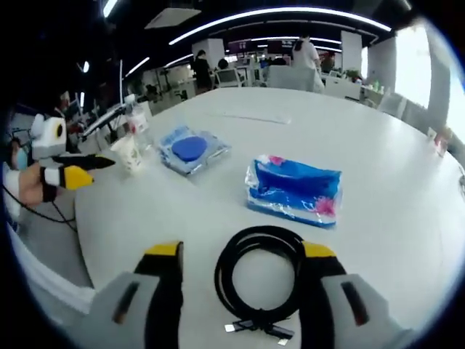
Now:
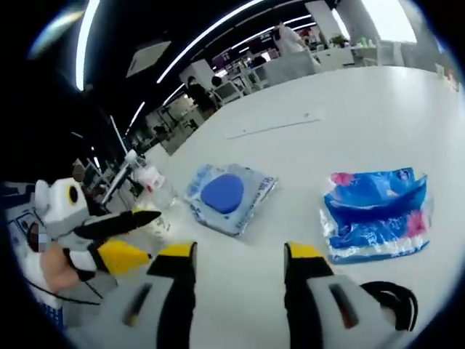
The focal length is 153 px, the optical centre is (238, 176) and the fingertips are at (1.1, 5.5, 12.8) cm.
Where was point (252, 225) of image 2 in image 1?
[203, 172]
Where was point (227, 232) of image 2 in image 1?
[182, 171]
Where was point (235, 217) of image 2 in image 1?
[192, 164]
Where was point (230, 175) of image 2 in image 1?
[200, 138]
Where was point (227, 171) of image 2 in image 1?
[199, 135]
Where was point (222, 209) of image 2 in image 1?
[184, 157]
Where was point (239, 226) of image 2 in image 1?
[192, 168]
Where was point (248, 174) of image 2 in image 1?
[214, 141]
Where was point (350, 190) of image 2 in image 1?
[278, 166]
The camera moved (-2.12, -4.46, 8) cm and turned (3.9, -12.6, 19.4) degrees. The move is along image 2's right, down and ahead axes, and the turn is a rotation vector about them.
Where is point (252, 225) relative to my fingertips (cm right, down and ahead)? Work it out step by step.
Same point in image 1: (203, 172)
Lens distortion: small
Without the rotation = (203, 172) rotated by (-3.9, 12.6, -19.4) degrees = (239, 188)
Shift in y = 188 − 225 = -37 px
Pixels from centre = 188 − 176 = 12 px
Depth = (focal length × move down − pixels from centre × move ahead) / shift = (153 × (-4.46) − 12 × 8) / (-37) = (-682.38 − 96) / (-37) = -778.38 / (-37) = 21.0 cm
Right of the camera ≈ 2.0 cm
Down from the camera ≈ 6.9 cm
Offset = (right, down, depth) − fingertips = (2.0, 6.9, 21.0) − (1.1, 5.5, 12.8) = (0.9, 1.4, 8.2) cm
Between the fingers? no
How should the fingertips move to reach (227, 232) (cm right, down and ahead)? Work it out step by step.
Same point in image 1: (182, 171)
Lens distortion: small
Without the rotation = (182, 171) rotated by (-3.9, 12.6, -19.4) degrees = (220, 194)
Shift in y = 194 − 232 = -38 px
Pixels from centre = 194 − 176 = 18 px
Depth = (focal length × move down − pixels from centre × move ahead) / shift = (153 × (-4.46) − 18 × 8) / (-38) = (-682.38 − 144) / (-38) = -826.38 / (-38) = 21.7 cm
Right of the camera ≈ -1.7 cm
Down from the camera ≈ 8.3 cm
Offset = (right, down, depth) − fingertips = (-1.7, 8.3, 21.7) − (1.1, 5.5, 12.8) = (-2.8, 2.8, 8.9) cm
Between the fingers? no
